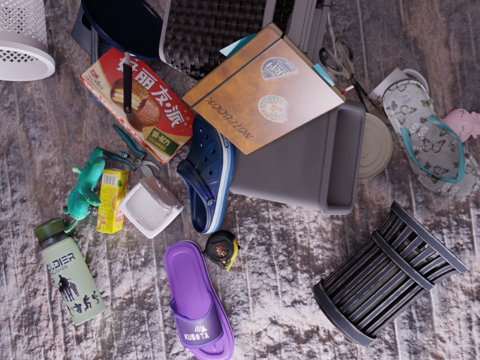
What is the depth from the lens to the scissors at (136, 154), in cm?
103.3
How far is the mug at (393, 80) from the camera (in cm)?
88.3
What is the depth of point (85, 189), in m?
0.976
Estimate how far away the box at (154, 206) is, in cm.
96.0
